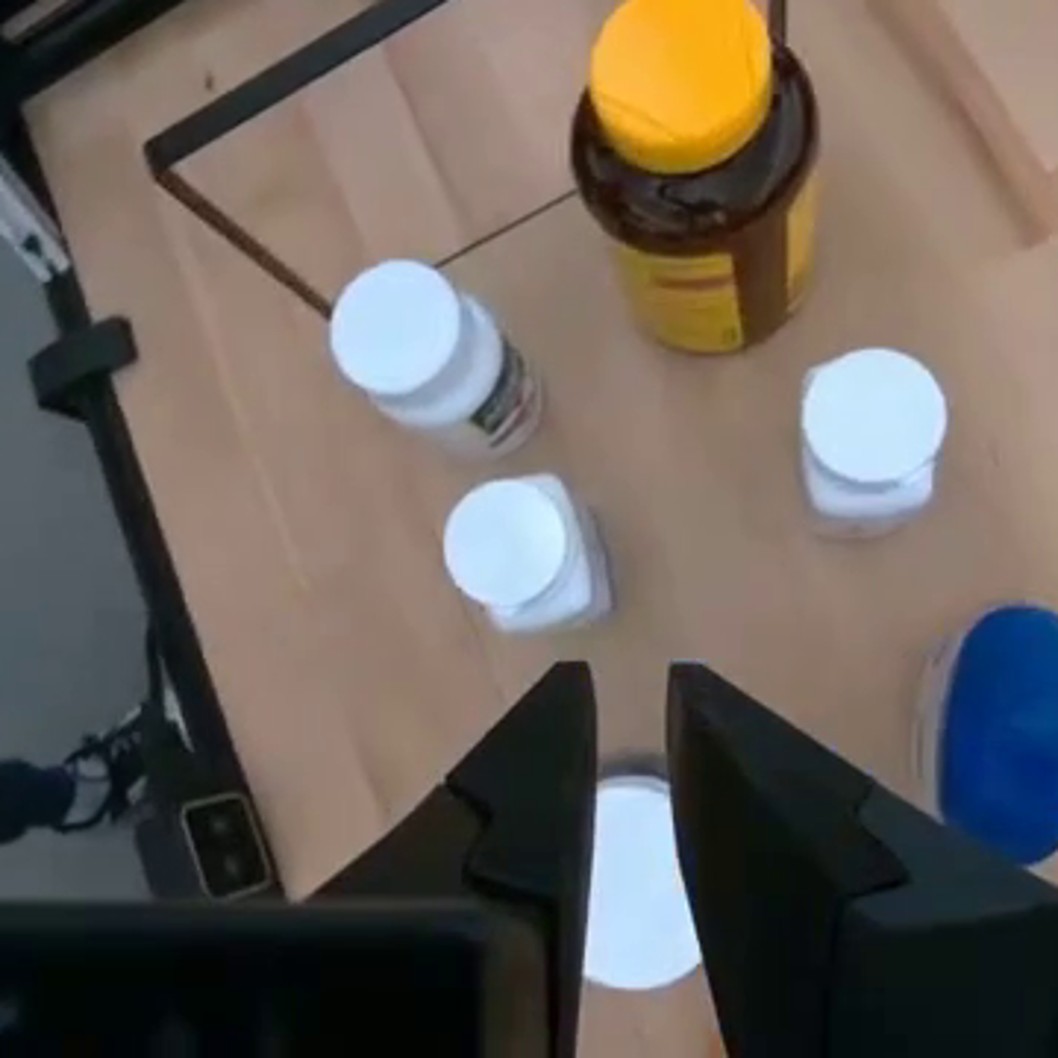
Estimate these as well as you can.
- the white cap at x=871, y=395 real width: 1.5 inches
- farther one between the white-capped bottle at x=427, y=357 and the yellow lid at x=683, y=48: the white-capped bottle
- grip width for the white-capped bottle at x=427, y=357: 1.9 inches
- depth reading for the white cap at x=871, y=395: 10.8 inches
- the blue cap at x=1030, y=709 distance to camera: 9.8 inches
